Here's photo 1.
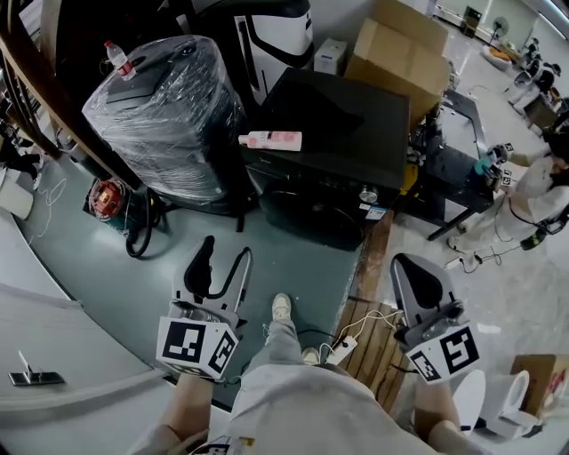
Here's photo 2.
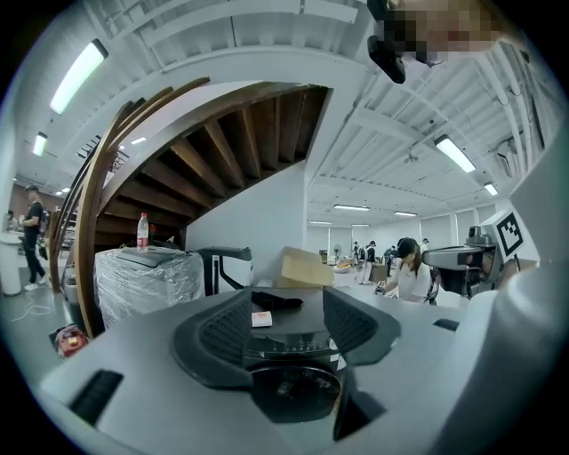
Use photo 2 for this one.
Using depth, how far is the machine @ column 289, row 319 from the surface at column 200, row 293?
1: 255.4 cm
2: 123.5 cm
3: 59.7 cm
3
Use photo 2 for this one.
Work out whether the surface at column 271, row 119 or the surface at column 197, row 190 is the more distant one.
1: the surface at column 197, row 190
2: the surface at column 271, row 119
1
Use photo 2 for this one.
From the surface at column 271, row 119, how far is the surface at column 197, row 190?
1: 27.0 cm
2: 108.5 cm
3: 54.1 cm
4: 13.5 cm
2
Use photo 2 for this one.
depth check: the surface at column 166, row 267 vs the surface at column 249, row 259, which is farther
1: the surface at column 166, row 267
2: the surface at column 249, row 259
2
